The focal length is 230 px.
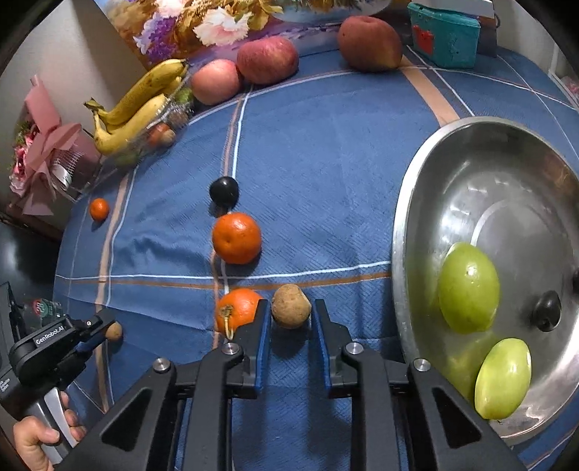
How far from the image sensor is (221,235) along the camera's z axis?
149 mm

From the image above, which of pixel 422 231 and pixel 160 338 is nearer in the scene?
pixel 422 231

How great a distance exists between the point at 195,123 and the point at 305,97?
15.8 centimetres

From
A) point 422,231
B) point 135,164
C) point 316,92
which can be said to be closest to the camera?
point 422,231

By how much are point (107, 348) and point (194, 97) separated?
0.363 m

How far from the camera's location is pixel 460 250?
99mm

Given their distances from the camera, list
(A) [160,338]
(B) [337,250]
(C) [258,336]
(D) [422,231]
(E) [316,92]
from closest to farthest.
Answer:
(C) [258,336] → (D) [422,231] → (B) [337,250] → (A) [160,338] → (E) [316,92]

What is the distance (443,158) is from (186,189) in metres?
0.236

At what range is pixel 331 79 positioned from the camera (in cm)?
21.0

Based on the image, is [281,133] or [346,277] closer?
[346,277]

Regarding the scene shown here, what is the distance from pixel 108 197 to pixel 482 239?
51.2 centimetres

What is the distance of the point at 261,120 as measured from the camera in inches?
8.55

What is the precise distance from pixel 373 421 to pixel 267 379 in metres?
0.109

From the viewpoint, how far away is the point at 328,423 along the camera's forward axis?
0.107 meters

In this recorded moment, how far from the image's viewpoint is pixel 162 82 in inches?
8.52

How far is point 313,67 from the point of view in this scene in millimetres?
233

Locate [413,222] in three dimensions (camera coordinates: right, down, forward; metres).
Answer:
(0.069, -0.008, 0.112)

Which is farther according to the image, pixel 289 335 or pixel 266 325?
pixel 289 335

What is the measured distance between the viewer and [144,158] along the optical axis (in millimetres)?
293

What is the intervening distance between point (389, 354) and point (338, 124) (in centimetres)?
18.4

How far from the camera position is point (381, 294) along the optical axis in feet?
0.409

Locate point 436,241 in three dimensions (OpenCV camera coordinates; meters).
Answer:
(0.096, 0.002, 0.125)

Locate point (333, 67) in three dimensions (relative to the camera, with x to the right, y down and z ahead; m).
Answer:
(0.054, -0.210, 0.221)
